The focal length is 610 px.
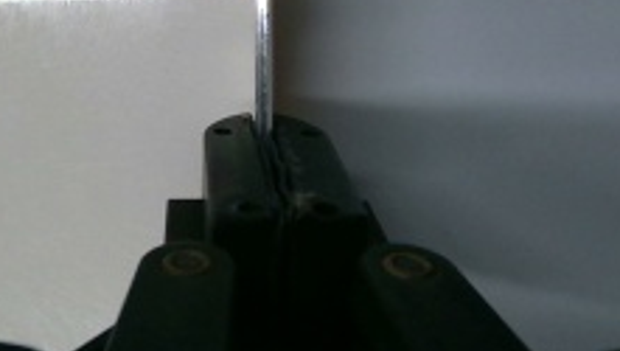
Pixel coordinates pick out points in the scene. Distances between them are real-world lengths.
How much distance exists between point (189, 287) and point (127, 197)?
0.301ft

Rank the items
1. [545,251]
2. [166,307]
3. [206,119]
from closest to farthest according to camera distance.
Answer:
[166,307], [545,251], [206,119]

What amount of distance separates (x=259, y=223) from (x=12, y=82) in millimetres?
131

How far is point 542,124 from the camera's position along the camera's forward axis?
10.7 centimetres

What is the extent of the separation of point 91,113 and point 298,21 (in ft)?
0.22

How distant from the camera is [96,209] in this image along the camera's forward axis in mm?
156

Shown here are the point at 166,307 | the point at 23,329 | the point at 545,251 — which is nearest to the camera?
the point at 166,307

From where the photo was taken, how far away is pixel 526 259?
0.11 meters

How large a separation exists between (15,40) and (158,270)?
13.7cm

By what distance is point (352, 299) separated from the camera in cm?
7.7

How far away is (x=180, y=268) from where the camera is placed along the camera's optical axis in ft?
0.23

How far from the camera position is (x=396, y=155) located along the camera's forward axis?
119 mm

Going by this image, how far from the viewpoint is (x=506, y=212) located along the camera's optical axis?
0.11 meters

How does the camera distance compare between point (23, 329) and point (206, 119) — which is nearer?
point (206, 119)

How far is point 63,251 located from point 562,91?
124mm

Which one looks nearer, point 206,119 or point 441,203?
point 441,203

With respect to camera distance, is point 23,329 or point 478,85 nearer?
point 478,85

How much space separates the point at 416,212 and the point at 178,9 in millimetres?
76

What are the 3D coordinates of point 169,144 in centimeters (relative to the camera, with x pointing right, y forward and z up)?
(-3.4, 14.5, 0.7)

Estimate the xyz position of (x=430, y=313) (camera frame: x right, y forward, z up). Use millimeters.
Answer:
(12, 66, -14)

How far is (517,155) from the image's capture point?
4.29 inches

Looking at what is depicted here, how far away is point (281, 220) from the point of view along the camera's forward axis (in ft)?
0.26

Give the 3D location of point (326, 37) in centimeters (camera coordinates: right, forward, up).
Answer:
(0.3, 12.5, 2.8)
